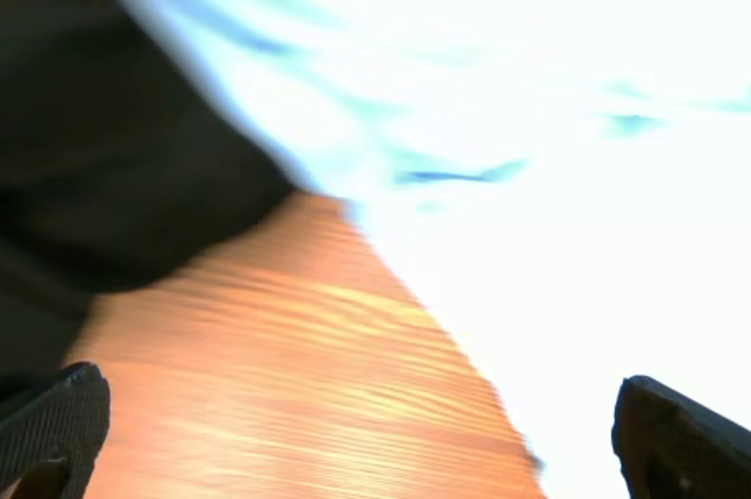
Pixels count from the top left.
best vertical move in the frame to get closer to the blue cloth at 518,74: up
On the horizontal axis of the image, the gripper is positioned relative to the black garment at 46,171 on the right.
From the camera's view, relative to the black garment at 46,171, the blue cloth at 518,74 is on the right.
